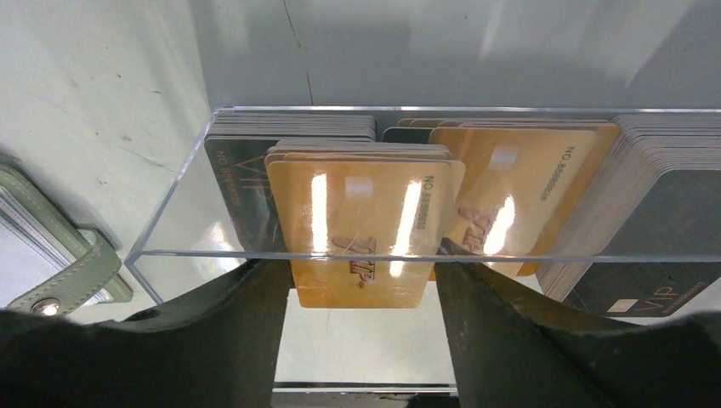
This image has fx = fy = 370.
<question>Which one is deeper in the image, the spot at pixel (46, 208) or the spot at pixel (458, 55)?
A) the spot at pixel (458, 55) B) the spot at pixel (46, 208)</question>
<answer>B) the spot at pixel (46, 208)</answer>
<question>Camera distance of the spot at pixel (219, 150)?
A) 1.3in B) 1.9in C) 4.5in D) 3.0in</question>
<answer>C) 4.5in</answer>
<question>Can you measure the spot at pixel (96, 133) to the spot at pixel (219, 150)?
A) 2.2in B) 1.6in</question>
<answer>A) 2.2in</answer>
